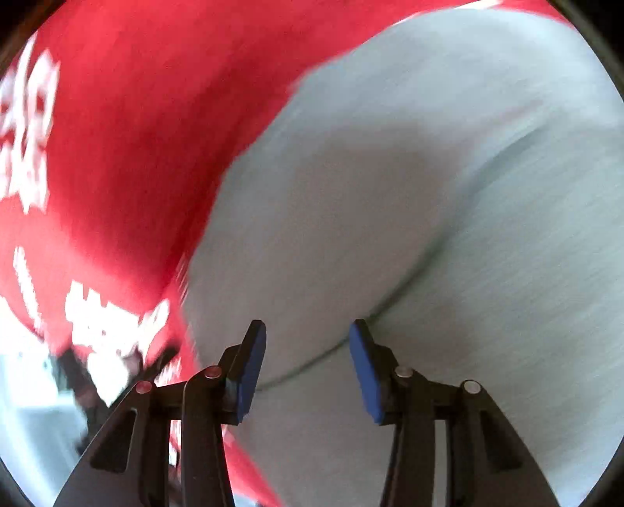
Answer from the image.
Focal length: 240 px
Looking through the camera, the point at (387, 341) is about 0.12 m away.
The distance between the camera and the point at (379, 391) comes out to 0.07 m.
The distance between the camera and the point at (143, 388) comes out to 0.07 m.
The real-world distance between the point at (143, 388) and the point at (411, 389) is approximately 0.10 m.
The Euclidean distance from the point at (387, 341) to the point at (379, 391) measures 0.05 m.
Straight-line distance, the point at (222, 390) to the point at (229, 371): 0.01 m.
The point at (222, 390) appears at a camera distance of 0.07 m.
